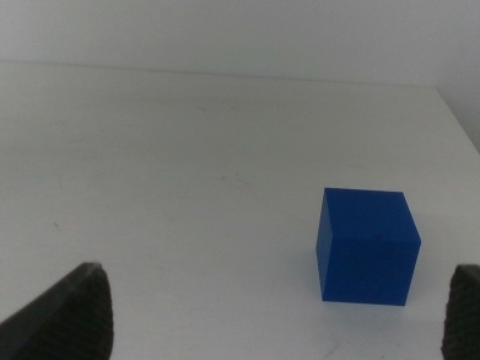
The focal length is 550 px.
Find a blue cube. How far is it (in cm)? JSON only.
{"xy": [368, 243], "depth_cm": 31.7}
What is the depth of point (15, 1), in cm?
61.9
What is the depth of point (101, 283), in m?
0.106
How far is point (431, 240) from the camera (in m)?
0.405
